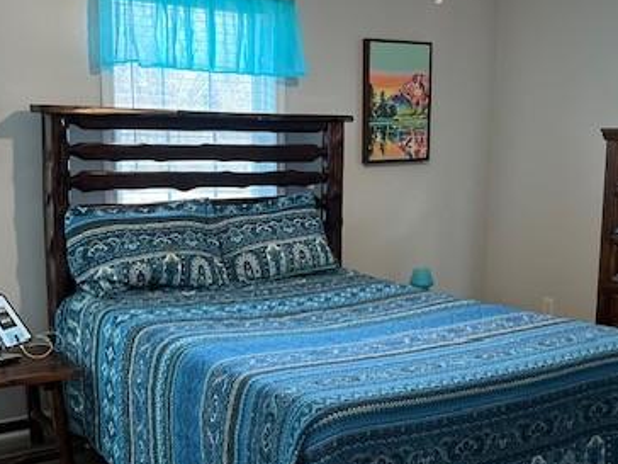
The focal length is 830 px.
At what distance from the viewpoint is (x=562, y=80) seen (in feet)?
16.3

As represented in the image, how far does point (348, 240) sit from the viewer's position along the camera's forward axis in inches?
190

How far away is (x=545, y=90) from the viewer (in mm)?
5069

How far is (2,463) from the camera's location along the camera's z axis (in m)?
3.31

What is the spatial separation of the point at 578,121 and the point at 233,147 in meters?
2.10

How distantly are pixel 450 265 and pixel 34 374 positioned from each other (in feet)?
9.47

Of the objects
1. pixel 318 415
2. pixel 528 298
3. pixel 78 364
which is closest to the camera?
pixel 318 415

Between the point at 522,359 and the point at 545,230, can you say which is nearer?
the point at 522,359

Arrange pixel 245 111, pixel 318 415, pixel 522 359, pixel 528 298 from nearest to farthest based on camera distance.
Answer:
1. pixel 318 415
2. pixel 522 359
3. pixel 245 111
4. pixel 528 298

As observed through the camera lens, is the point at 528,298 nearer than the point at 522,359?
No

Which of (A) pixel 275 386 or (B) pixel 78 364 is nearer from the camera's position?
(A) pixel 275 386

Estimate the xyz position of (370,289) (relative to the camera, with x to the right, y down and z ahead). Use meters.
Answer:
(0.28, 0.26, 3.69)

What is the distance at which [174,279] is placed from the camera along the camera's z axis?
142 inches

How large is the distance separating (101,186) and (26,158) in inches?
13.6

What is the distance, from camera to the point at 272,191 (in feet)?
14.5

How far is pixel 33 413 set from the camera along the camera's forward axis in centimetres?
365

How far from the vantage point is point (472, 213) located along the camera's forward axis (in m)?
5.38

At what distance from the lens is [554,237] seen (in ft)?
16.5

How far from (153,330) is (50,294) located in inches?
39.2

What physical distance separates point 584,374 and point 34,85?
2632 millimetres

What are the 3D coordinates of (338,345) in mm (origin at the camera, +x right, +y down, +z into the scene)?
(99, 379, 2745)

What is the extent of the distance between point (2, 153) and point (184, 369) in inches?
63.6

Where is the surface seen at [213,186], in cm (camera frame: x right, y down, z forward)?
(-47, -22, 412)
